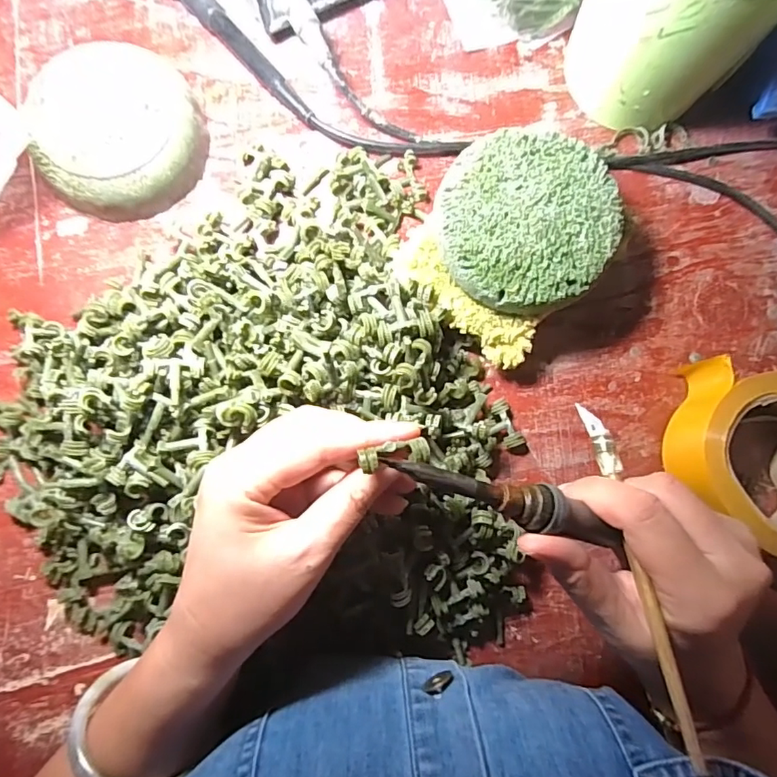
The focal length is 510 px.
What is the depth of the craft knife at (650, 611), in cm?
22.7
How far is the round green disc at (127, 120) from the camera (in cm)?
32.6
